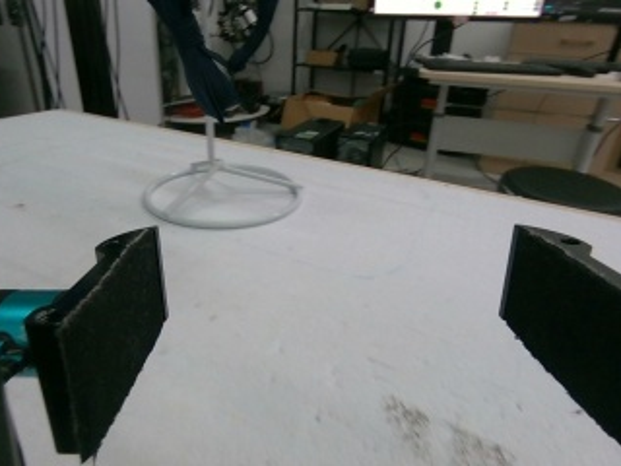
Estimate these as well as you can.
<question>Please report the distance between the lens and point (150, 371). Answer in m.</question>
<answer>0.189 m</answer>
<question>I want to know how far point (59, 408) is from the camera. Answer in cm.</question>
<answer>6.0 cm</answer>
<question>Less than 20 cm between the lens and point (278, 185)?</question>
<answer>no</answer>
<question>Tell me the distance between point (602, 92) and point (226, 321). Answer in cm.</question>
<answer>137.9 cm</answer>
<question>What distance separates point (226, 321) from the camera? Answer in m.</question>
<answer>0.223 m</answer>
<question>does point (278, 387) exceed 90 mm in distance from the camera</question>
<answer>yes</answer>
